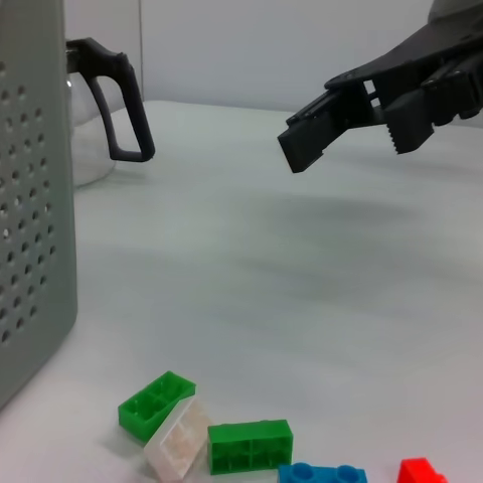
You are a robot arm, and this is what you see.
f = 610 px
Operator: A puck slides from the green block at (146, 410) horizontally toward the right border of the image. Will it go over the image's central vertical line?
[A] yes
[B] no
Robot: [A]
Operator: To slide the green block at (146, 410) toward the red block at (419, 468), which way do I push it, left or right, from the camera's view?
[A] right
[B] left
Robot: [A]
